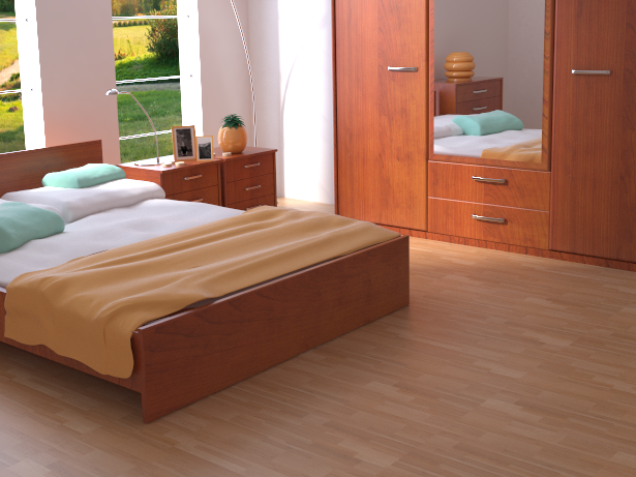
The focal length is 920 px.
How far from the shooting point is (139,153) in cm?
759

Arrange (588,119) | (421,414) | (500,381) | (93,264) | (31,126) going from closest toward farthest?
(421,414) < (500,381) < (93,264) < (588,119) < (31,126)

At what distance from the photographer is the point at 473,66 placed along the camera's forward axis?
179 inches

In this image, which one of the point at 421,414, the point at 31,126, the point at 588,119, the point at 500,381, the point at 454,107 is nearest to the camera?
the point at 421,414

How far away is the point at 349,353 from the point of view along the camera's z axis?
3311mm

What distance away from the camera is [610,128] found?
419 cm

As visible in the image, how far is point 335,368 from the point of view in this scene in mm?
3170

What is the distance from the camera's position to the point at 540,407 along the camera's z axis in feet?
9.35

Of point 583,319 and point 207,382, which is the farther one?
point 583,319

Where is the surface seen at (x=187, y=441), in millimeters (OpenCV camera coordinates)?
(-373, 578, 2650)

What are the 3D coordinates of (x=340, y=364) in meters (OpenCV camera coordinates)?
(0.08, 0.43, 3.21)

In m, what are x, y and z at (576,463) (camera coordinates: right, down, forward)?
(0.68, 0.59, 2.51)

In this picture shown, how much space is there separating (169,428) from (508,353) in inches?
49.3

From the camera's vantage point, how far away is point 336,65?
16.7 ft

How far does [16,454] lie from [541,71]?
2.94m

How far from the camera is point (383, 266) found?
3647mm

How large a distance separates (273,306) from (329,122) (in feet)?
9.20

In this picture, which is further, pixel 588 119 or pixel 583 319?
pixel 588 119

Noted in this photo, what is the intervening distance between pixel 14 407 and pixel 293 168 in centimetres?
339

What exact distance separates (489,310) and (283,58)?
275 cm

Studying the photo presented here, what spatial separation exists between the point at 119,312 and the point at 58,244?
0.95m

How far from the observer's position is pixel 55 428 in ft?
8.98

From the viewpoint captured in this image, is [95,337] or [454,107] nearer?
[95,337]
